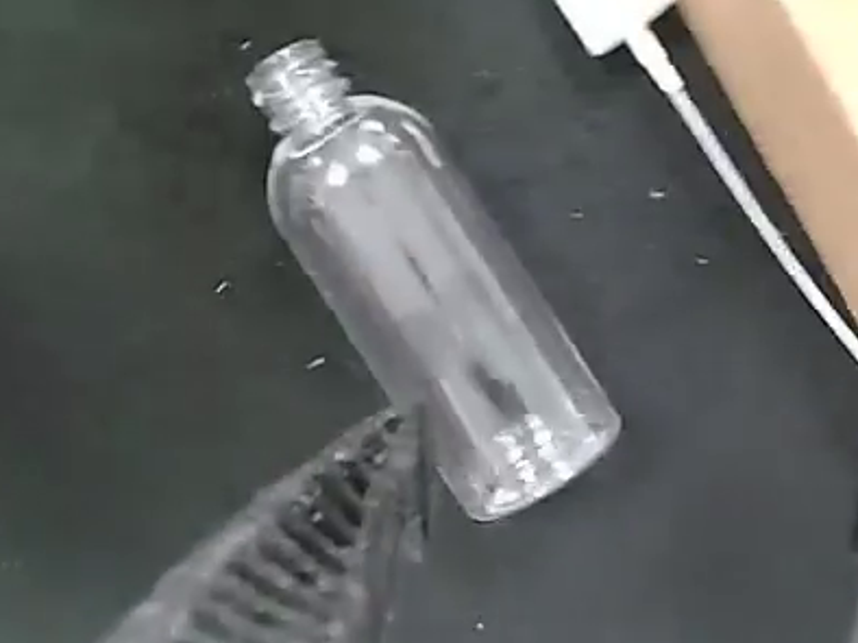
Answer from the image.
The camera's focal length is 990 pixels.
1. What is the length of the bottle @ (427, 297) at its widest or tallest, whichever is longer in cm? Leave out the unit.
11.4
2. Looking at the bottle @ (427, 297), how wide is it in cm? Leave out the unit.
4.1
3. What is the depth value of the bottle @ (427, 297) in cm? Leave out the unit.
21.0
